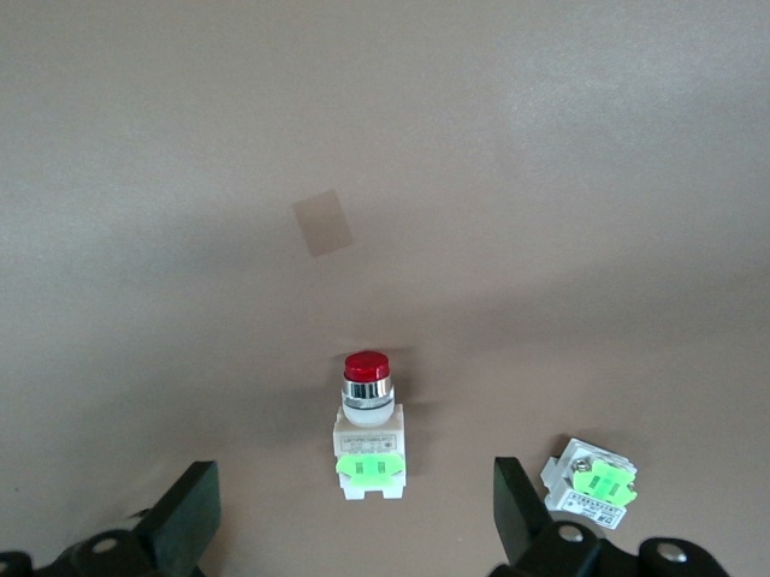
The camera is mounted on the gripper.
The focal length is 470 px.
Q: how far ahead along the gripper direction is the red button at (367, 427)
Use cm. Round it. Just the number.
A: 8
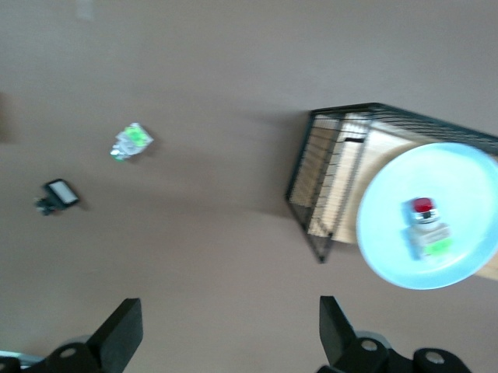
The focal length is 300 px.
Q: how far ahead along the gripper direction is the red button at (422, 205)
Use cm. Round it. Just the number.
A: 19
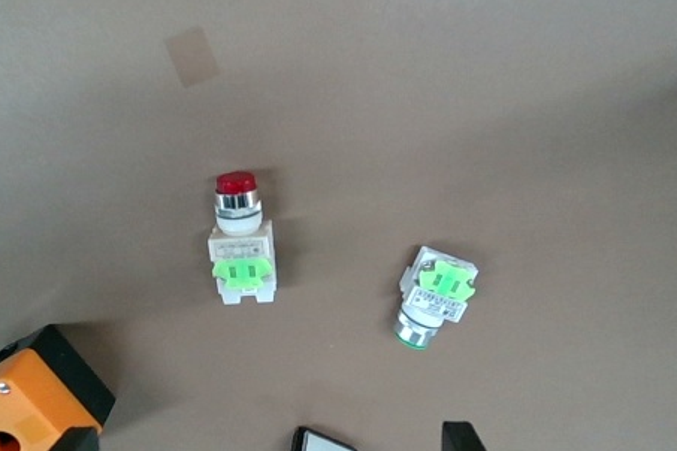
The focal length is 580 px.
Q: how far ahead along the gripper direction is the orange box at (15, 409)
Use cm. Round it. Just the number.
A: 18
